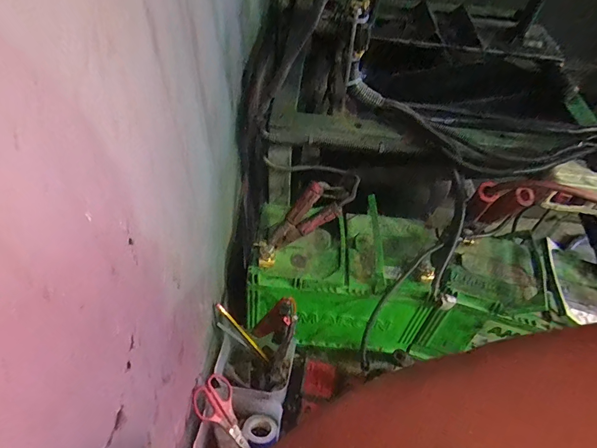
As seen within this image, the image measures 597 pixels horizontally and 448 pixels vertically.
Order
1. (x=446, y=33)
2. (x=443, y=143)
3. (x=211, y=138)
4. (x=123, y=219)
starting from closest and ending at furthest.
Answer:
(x=123, y=219), (x=211, y=138), (x=443, y=143), (x=446, y=33)

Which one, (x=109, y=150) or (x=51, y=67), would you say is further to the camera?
(x=109, y=150)

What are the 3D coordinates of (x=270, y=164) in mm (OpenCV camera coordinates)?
(-46, -99, 639)

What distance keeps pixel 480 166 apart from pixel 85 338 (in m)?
0.537

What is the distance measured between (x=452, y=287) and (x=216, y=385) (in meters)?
0.382

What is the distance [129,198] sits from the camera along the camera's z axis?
0.266m

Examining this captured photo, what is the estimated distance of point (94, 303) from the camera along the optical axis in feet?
0.777

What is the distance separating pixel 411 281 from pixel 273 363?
0.814 ft

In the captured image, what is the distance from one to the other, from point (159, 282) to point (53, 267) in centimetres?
14.1

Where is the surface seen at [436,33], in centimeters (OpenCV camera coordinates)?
(26.7, -36.9, 74.9)

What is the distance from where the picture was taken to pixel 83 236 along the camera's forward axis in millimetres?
218

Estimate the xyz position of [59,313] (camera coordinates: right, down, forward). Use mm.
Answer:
(-126, 47, 204)

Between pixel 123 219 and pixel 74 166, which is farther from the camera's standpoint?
pixel 123 219

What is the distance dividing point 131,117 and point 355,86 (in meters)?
0.397

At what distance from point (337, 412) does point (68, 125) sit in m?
0.302

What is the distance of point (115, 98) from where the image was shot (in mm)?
234

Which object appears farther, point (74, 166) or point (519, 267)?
point (519, 267)

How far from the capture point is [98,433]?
0.892 ft

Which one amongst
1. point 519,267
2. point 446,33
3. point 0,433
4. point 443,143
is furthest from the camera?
point 446,33

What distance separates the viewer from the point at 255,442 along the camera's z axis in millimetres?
530

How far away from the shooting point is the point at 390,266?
2.044ft

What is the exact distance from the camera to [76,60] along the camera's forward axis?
0.195m

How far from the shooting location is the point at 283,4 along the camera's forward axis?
0.912m
